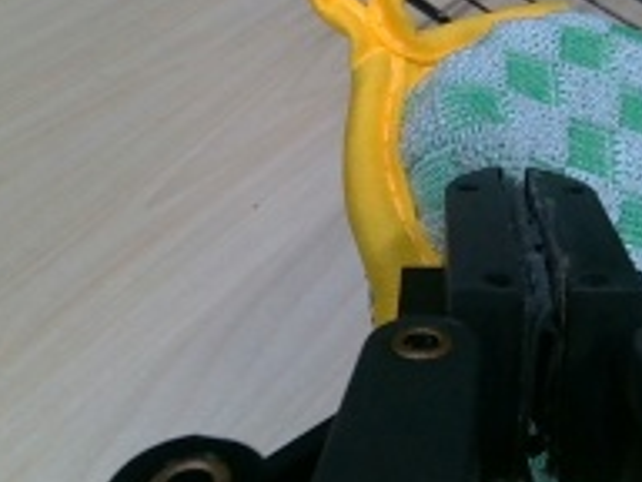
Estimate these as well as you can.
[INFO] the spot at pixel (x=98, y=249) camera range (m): 0.30
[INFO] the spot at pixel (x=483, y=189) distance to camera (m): 0.10
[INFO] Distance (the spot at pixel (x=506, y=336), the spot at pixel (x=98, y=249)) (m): 0.25
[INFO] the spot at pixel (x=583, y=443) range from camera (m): 0.08
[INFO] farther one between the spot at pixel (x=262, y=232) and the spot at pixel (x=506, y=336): spot at pixel (x=262, y=232)
